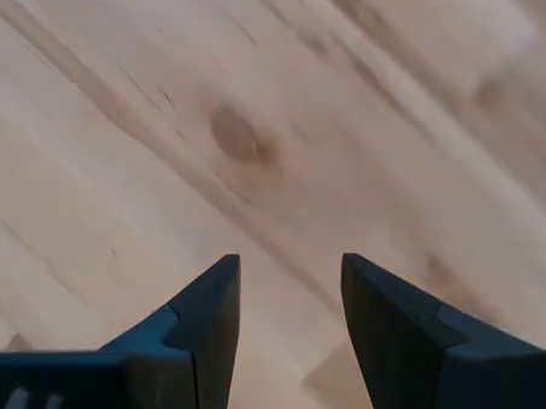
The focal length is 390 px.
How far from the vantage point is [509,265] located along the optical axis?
169 millimetres

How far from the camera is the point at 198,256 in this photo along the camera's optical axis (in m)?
0.181

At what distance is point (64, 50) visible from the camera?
0.168 meters

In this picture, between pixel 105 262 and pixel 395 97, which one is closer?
pixel 395 97

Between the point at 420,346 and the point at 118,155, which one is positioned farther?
the point at 118,155

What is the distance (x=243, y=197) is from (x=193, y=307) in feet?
0.339

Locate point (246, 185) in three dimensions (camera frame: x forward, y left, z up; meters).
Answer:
(0.172, 0.012, 0.009)

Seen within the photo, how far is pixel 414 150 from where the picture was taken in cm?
16.3

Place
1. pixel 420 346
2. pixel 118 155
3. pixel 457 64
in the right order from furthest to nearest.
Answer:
pixel 118 155 → pixel 457 64 → pixel 420 346

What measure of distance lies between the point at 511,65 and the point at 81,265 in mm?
209

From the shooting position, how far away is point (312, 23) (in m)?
0.157

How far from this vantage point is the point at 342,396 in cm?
18.8

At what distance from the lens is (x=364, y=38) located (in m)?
0.156

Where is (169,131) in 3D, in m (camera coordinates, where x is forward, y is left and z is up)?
(0.171, 0.046, 0.033)

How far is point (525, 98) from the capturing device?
0.155 m

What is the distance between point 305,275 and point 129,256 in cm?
8.4

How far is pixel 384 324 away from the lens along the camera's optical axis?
0.079 m

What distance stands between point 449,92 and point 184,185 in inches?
4.64

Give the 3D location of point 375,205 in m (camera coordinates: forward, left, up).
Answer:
(0.169, -0.044, 0.000)

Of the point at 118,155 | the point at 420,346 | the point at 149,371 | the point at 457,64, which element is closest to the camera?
the point at 149,371

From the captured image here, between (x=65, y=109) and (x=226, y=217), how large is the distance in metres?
0.089

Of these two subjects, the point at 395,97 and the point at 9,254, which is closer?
the point at 395,97

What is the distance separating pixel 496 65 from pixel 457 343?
133 mm
